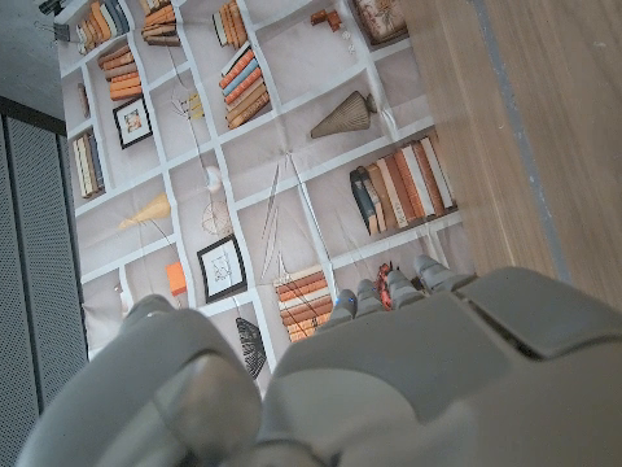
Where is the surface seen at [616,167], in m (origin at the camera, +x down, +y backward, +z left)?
(-0.035, -0.157, -0.176)

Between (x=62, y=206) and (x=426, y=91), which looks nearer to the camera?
(x=426, y=91)

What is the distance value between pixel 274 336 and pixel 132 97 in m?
0.639

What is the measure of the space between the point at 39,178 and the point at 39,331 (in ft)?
2.001

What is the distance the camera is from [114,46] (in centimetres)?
78.8

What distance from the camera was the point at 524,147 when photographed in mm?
246

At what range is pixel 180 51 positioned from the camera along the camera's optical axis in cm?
71.3

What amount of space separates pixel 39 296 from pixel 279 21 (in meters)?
1.368

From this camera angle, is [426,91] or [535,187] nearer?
[535,187]

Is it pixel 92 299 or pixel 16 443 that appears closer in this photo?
pixel 92 299

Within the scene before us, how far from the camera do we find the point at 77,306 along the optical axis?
1349 mm

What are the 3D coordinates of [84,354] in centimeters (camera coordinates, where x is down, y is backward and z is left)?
(49.6, -132.7, 99.7)

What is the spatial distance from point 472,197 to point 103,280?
0.789 metres

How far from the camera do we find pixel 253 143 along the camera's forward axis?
0.627 metres

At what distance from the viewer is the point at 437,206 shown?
0.503 m

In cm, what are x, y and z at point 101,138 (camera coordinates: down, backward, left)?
(-21.8, -75.9, 52.0)

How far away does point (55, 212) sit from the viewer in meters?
1.367

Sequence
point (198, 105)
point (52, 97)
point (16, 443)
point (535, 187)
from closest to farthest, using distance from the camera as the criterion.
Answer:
point (535, 187) < point (198, 105) < point (16, 443) < point (52, 97)

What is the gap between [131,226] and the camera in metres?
0.694

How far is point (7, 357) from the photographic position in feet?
3.632

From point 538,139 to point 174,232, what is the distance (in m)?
0.652

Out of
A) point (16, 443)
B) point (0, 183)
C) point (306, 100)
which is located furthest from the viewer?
point (0, 183)

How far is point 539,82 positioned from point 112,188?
82.9cm
